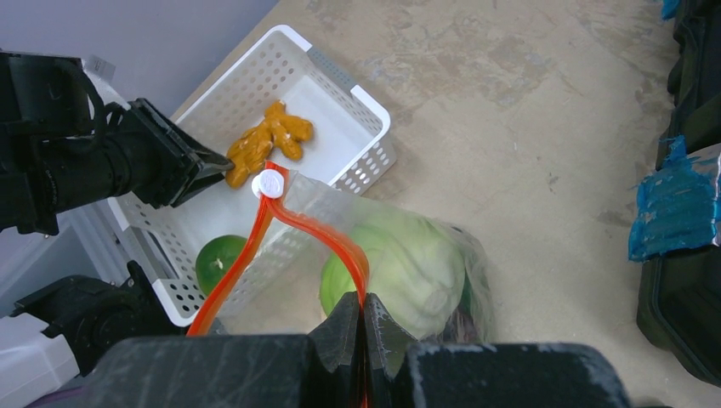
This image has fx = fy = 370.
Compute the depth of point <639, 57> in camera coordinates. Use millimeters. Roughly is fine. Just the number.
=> 389
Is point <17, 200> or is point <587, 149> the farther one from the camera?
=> point <587, 149>
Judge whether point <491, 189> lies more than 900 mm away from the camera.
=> No.
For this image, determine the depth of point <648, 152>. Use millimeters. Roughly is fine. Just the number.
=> 361
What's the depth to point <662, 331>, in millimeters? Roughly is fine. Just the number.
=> 234
